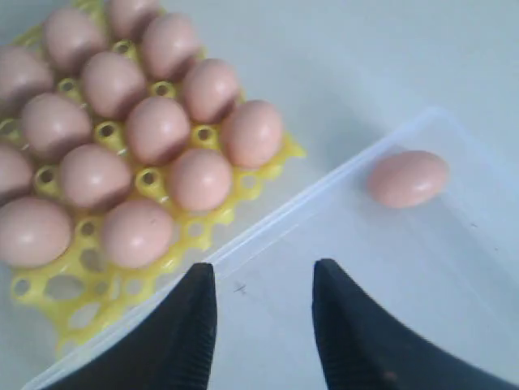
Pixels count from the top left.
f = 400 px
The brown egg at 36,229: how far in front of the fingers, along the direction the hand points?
11.8 cm in the pointing direction.
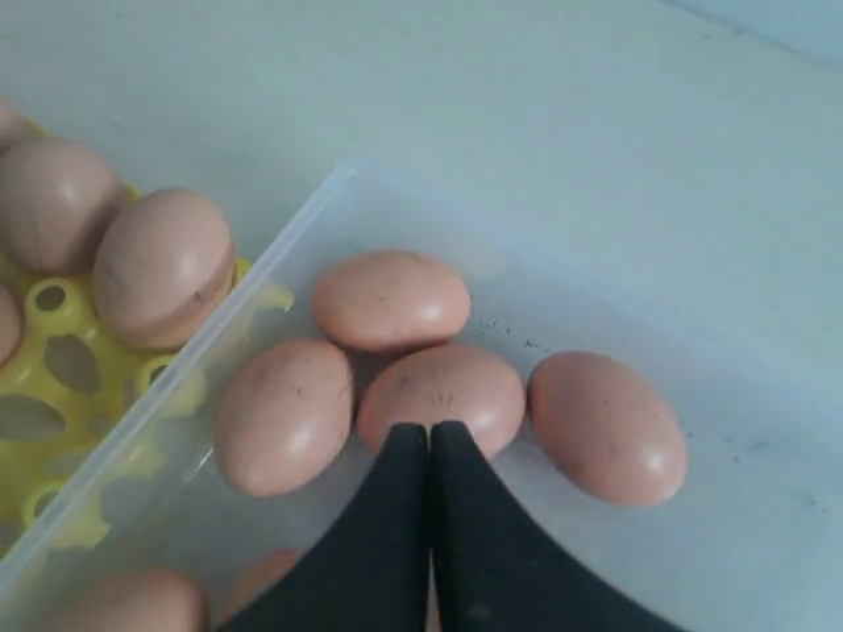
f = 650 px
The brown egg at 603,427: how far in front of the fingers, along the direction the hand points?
7.4 cm in the pointing direction.
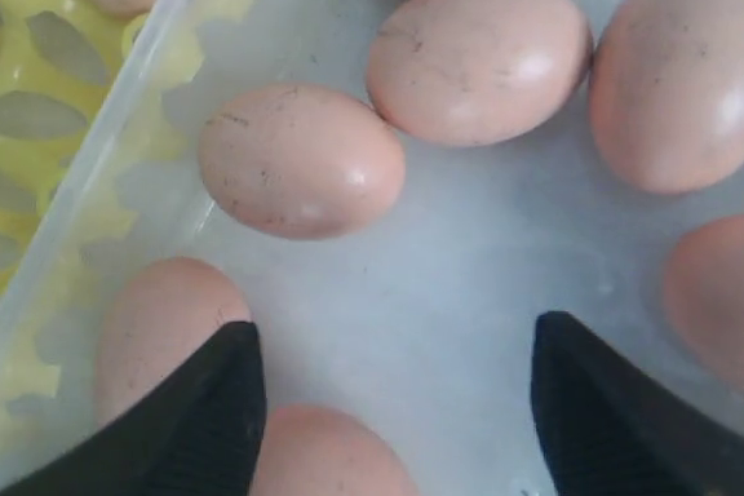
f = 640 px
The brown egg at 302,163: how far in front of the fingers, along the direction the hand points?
5.1 cm in the pointing direction.
